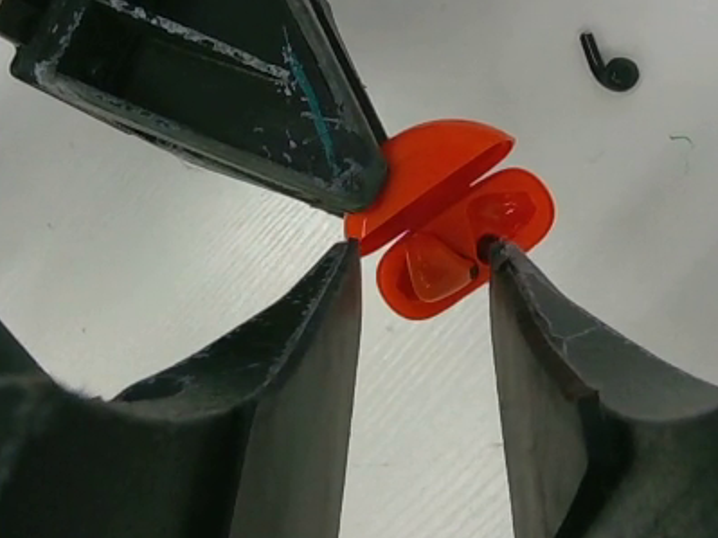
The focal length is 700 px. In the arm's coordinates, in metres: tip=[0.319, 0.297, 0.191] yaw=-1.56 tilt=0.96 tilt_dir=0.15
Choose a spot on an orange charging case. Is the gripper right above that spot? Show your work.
Orange charging case: at (443, 213)
Where the gripper would land: (441, 250)
Offset right in the picture ≈ 0.001 m
Offset up in the picture ≈ 0.009 m
Picture right, in the arm's axes = (cos(yaw), sin(yaw)) = (cos(-1.56), sin(-1.56)) = (0.011, -1.000)
Picture up, in the arm's axes = (-sin(yaw), cos(yaw)) = (1.000, 0.011)
Move = offset right * picture right + offset up * picture up = 0.001 * (0.011, -1.000) + 0.009 * (1.000, 0.011) = (0.009, -0.001) m
Target = tip + move = (0.319, 0.297) + (0.009, -0.001) = (0.328, 0.296) m
Distance to move = sqrt(0.009^2 + (-0.001)^2) = 0.009 m
Lined up (within 0.02 m)? 0.009 < 0.02, so yes
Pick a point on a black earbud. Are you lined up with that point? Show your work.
Black earbud: at (619, 74)
Where the gripper would land: (441, 250)
Offset right in the picture ≈ 0.053 m
Offset up in the picture ≈ 0.070 m
Picture right, in the arm's axes = (cos(yaw), sin(yaw)) = (cos(-1.56), sin(-1.56)) = (0.011, -1.000)
Picture up, in the arm's axes = (-sin(yaw), cos(yaw)) = (1.000, 0.011)
Move = offset right * picture right + offset up * picture up = 0.053 * (0.011, -1.000) + 0.070 * (1.000, 0.011) = (0.071, -0.052) m
Target = tip + move = (0.319, 0.297) + (0.071, -0.052) = (0.390, 0.245) m
Distance to move = sqrt(0.071^2 + (-0.052)^2) = 0.088 m
Lined up (within 0.02 m)? 0.088 >= 0.02, so no
